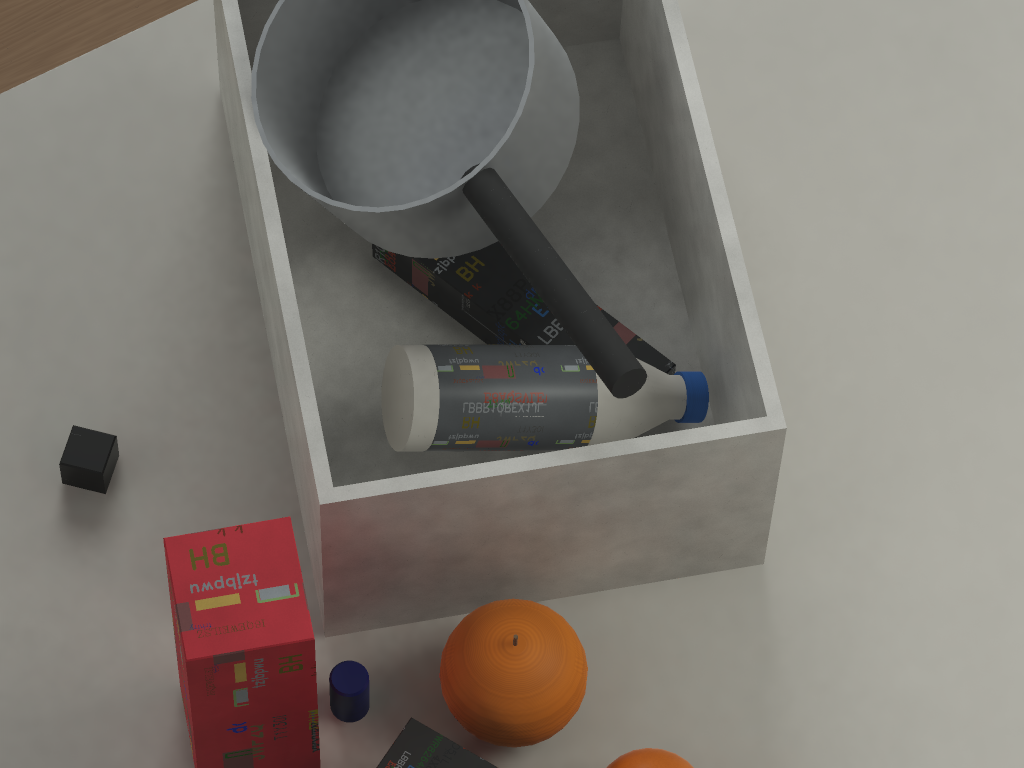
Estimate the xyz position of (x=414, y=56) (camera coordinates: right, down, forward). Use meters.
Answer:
(-0.057, -0.193, 2.486)

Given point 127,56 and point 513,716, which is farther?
point 127,56

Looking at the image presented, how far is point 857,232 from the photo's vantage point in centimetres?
257.6

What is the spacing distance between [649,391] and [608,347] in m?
0.161

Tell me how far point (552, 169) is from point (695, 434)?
0.659 ft

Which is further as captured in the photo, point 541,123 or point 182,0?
point 182,0

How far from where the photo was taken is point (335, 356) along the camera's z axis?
2524mm

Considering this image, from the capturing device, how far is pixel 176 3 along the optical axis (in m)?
3.732

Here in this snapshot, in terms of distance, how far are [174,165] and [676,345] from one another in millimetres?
330

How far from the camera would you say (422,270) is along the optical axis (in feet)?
8.264

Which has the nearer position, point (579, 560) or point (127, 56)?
point (579, 560)

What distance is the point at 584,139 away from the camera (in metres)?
2.600

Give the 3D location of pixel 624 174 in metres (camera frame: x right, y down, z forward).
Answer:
(0.069, -0.128, 2.589)

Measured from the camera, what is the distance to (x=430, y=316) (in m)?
2.538

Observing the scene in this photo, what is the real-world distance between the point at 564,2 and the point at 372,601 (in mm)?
415

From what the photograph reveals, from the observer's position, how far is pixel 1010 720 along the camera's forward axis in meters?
2.423

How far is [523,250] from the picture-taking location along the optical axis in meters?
2.318
